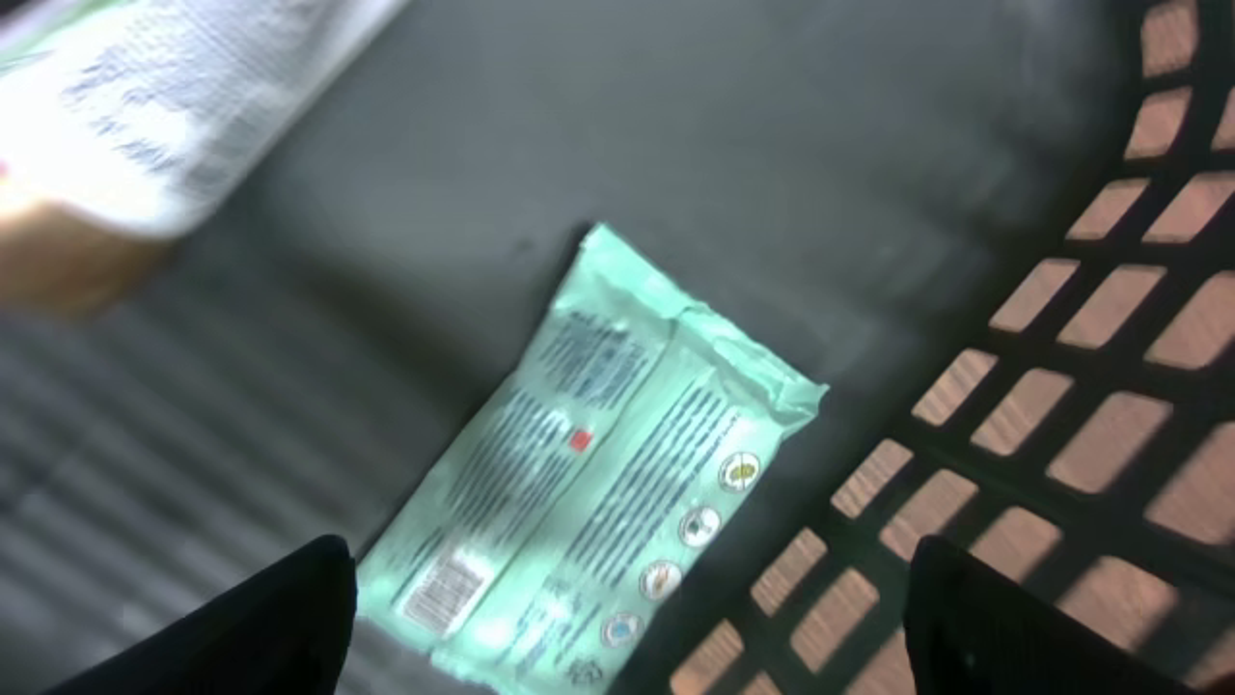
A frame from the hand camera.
the green packet at (576, 499) observed depth:
18.0 cm
distance from the barcode at (444, 597) to the green packet at (576, 499):
4.8 cm
the barcode real width:
1.5 cm
the barcode z-depth:
18.2 cm
